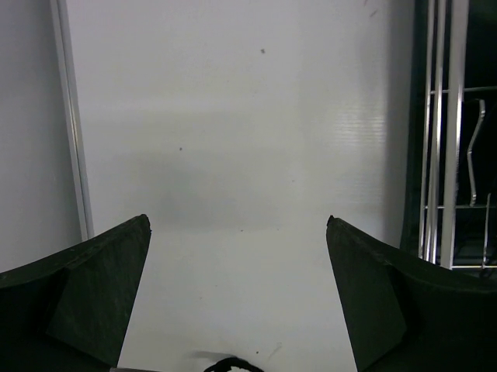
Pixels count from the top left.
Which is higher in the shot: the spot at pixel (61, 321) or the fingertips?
the fingertips

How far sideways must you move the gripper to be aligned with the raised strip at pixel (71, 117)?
22.9 cm left

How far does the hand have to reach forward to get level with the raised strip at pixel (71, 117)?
24.8 cm

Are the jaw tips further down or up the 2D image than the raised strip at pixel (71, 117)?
down

